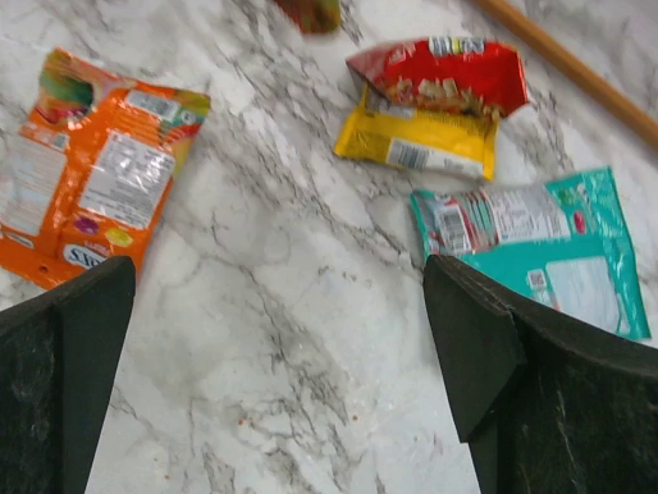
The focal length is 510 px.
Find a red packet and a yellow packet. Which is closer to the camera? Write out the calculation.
Red packet: pixel (446, 74), depth ≈ 34.7 cm
Yellow packet: pixel (400, 136), depth ≈ 39.2 cm
Compare the depths: 34.7 < 39.2
Closer: red packet
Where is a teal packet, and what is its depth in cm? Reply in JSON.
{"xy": [553, 241], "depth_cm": 37.2}
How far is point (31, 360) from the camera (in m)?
0.090
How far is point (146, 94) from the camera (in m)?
0.372
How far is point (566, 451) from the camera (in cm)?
7.3
